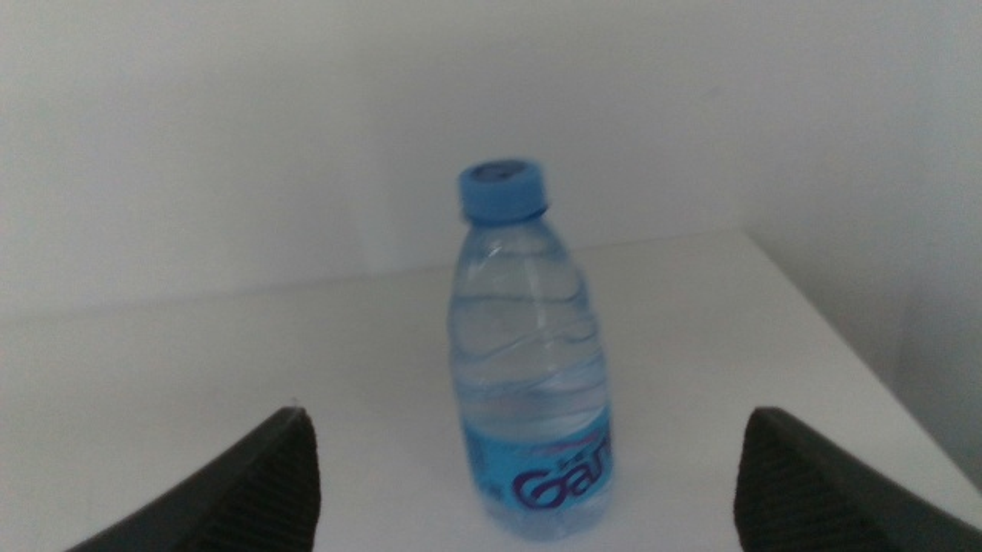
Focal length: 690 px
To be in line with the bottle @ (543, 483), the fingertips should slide 16 millimeters right.
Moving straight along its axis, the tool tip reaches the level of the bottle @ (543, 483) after 135 millimeters.
